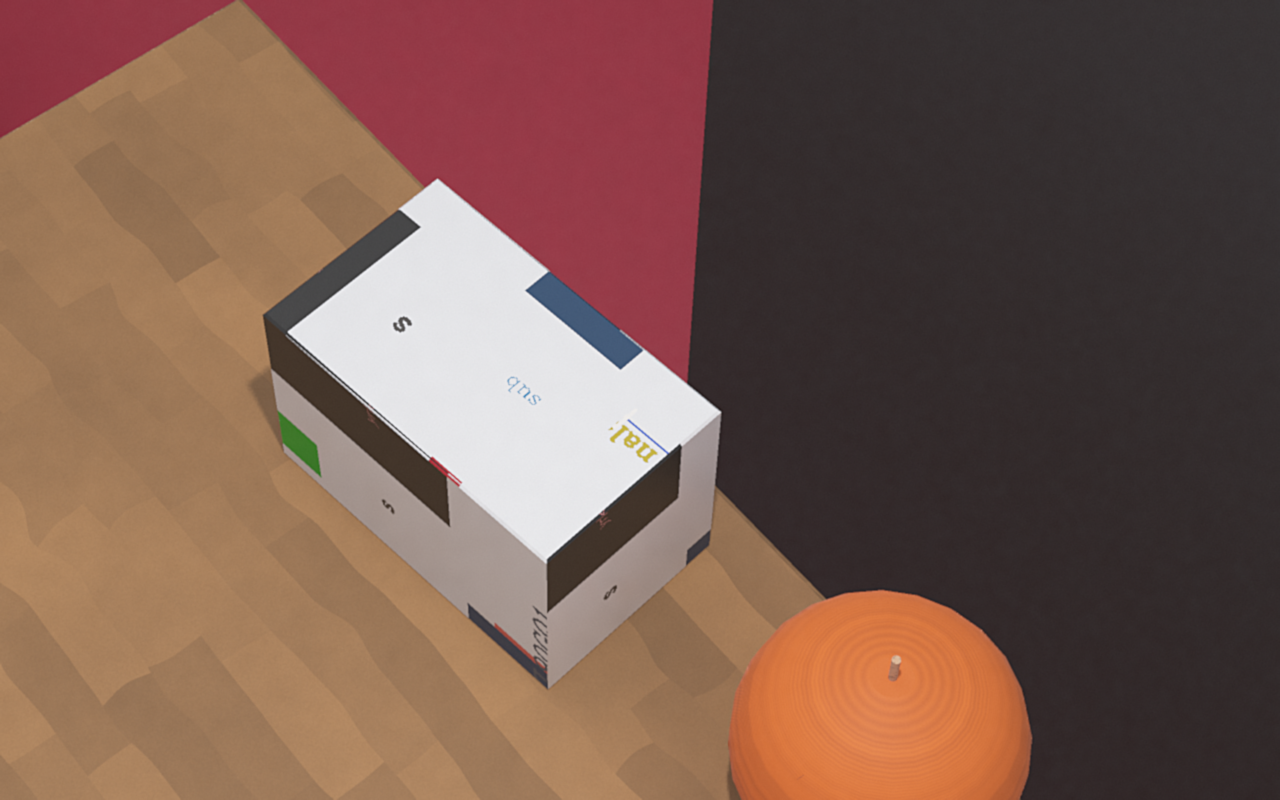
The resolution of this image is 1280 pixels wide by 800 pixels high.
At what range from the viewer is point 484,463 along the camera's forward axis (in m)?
0.79

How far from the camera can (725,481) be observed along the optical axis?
1.50 metres

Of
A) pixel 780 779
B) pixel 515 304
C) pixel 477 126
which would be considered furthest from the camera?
pixel 477 126

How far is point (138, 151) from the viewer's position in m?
0.94

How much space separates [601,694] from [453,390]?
0.343 feet

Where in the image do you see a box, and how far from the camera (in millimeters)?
[494,429], 792 millimeters

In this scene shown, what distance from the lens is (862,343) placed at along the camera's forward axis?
128.5cm

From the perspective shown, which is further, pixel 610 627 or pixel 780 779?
pixel 610 627

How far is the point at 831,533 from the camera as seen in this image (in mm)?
1431

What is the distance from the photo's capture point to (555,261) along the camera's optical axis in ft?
5.99

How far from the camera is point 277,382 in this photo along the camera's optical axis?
84.0 cm

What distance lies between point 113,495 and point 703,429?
0.19 meters

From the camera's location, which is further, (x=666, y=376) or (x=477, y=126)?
(x=477, y=126)

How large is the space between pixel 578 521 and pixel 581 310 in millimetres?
70

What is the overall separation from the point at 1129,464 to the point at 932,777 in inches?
16.89

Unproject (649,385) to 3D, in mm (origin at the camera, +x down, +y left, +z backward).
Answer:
(-4, -3, -802)

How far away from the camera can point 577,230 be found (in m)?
1.84

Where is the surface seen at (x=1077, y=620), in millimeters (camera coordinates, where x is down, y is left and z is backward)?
(98, -195, -1266)
